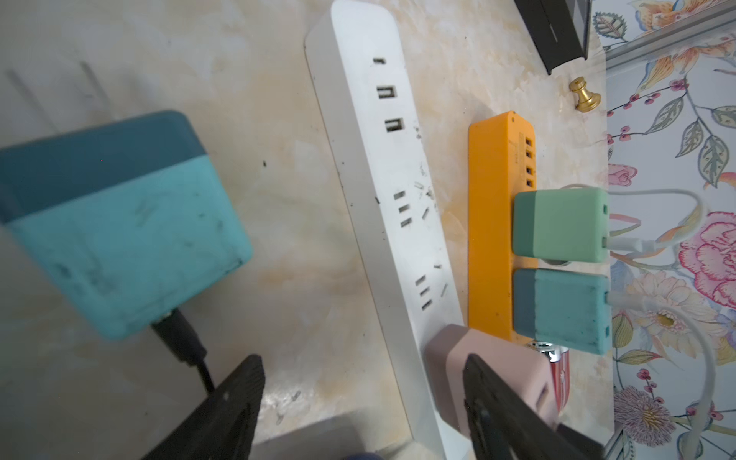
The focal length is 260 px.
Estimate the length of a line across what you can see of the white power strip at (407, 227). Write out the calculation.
True size ≈ 4.5 cm
Edges: (357, 238), (440, 220)
Apparent size = √((440 − 357)² + (238 − 220)²) = 85 px
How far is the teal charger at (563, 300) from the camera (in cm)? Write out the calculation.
True size ≈ 4.1 cm
Edges: (558, 344), (567, 271)
Apparent size = √((567 − 558)² + (344 − 271)²) = 74 px
Depth = focal length × true size / apparent size = 260 × 4.1 / 74 = 14.4 cm
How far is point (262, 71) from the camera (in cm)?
10.9
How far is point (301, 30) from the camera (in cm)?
12.1
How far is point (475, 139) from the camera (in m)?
0.20
